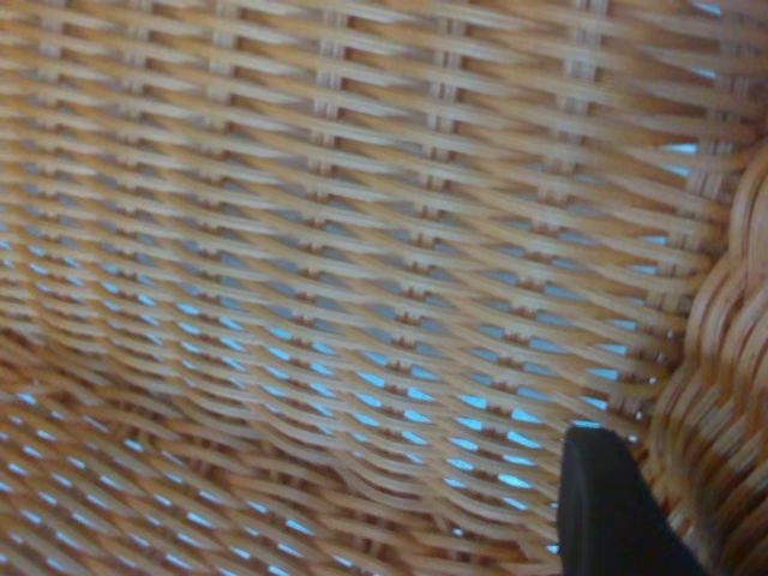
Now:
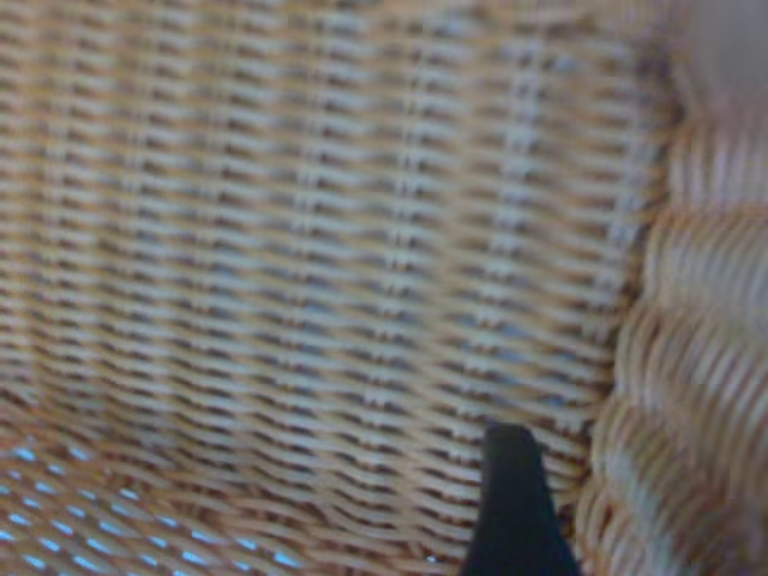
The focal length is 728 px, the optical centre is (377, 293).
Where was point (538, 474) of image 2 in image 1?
on the gripper
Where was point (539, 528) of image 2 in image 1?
on the gripper
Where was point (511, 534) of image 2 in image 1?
on the gripper
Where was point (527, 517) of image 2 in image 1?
on the gripper
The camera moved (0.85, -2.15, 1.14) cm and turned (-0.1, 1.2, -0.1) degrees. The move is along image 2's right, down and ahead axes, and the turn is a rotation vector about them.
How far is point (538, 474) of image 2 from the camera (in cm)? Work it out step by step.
Same point in image 1: it moves with the camera, so can't triangulate
Estimated depth: about 10.5 cm
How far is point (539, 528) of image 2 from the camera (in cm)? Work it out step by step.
Same point in image 1: it moves with the camera, so can't triangulate
Estimated depth: about 9.1 cm
